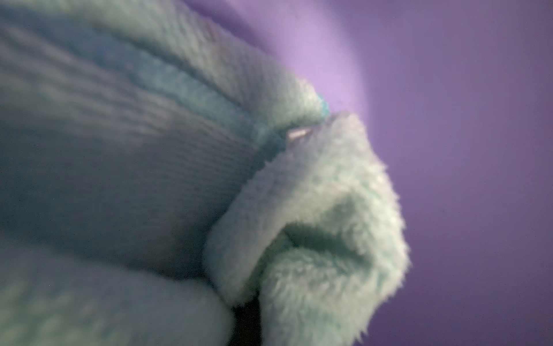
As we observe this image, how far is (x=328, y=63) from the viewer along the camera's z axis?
0.10 metres

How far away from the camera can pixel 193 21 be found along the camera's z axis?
0.204 ft

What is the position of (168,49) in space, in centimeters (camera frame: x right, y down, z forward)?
(-3.3, -3.5, 6.2)

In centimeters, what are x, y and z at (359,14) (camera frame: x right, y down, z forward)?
(3.9, -6.5, 8.7)

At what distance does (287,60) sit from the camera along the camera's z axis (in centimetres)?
8.3

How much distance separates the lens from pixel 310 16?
7.5cm

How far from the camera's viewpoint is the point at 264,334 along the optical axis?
0.06 metres

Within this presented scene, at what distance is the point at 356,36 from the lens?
0.308 feet

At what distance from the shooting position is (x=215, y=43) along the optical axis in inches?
2.61

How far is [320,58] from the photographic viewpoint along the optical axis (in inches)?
3.57

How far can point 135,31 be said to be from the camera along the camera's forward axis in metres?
0.06
